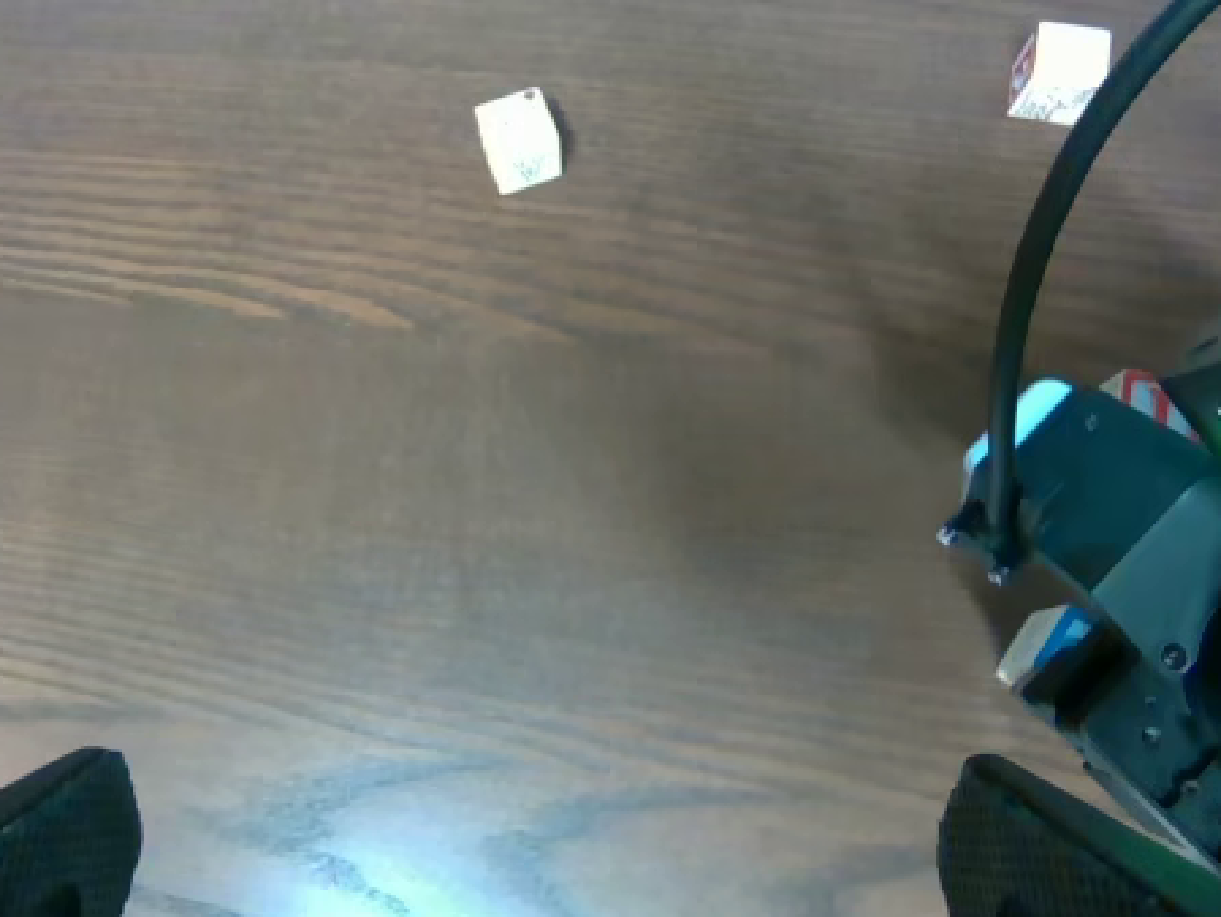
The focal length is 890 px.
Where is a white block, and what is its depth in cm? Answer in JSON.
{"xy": [514, 120], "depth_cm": 39.0}
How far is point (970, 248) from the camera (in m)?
0.39
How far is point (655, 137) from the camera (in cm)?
41.8
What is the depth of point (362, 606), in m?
0.37
